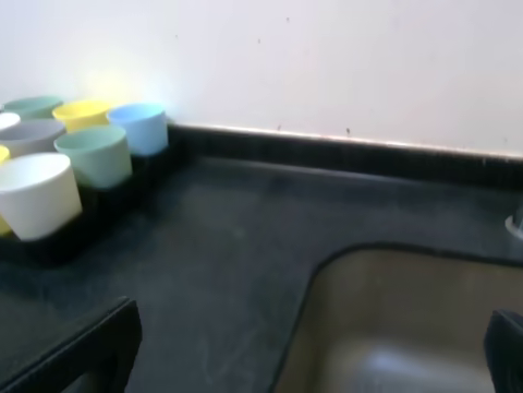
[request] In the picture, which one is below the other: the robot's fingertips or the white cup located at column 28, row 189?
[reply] The robot's fingertips.
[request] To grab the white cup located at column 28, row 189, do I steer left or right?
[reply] Left.
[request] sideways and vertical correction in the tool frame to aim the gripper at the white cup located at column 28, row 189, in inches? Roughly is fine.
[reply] Left by 10 in, down by 3 in.
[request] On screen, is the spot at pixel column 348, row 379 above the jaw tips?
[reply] No.
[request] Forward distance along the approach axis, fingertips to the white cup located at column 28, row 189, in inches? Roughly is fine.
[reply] Around 8 in.
